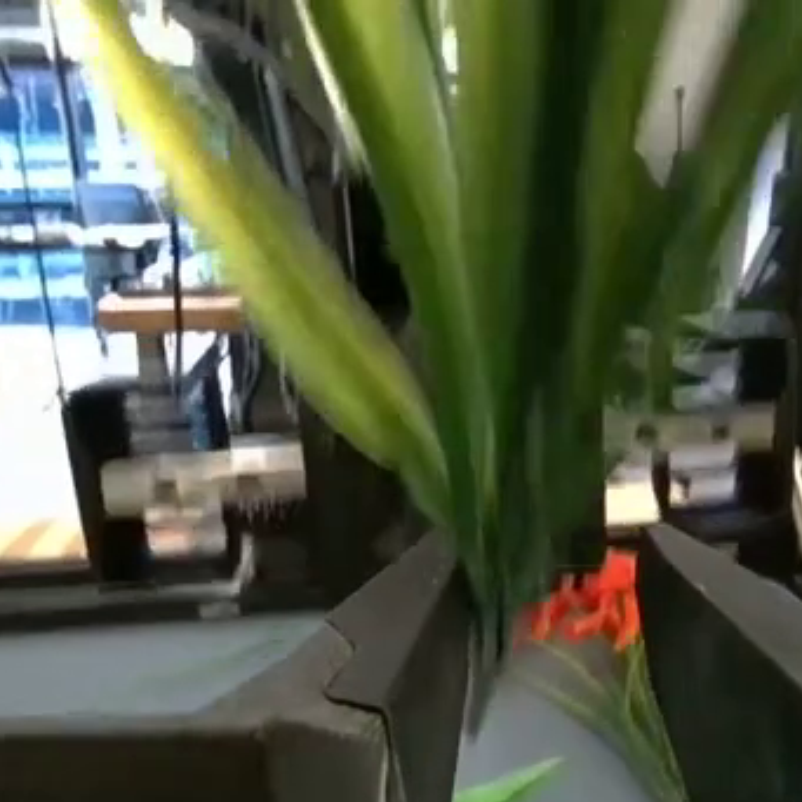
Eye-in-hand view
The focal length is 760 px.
to point at the leaf near (483, 800) how must the gripper move in left right and up down
Answer: 0.011 metres left and 0.242 metres down should do it.
Give the along-axis distance from the fingertip plane to the leaf near (483, 800).
Answer: About 0.191 metres.
